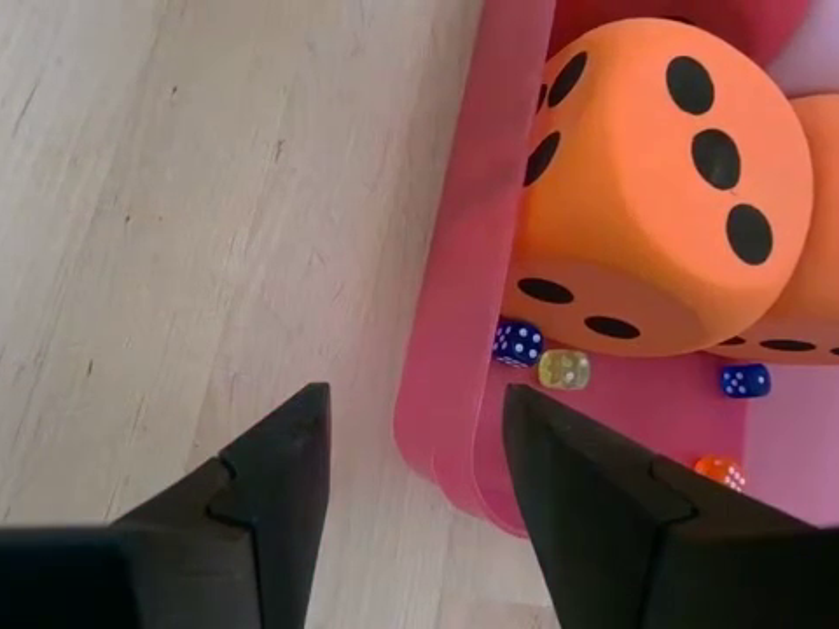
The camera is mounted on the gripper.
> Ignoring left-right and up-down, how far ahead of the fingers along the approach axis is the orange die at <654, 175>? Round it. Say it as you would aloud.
Five centimetres.
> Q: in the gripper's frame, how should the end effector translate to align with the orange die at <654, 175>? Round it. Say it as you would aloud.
Right six centimetres; up four centimetres.
